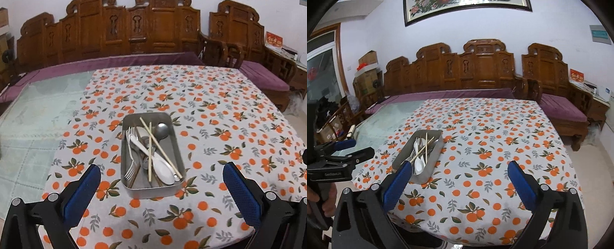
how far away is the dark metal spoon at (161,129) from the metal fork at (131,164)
Somewhere around 12.6 cm.
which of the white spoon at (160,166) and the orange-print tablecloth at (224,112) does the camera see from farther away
The orange-print tablecloth is more distant.
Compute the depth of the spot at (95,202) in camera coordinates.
27.5 cm.
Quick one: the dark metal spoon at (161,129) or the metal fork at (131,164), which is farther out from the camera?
The farther one is the dark metal spoon.
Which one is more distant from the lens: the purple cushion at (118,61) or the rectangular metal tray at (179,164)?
The purple cushion is deeper.
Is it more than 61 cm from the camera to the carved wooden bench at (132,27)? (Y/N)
Y
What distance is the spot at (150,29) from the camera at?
Depth: 120.4 cm.
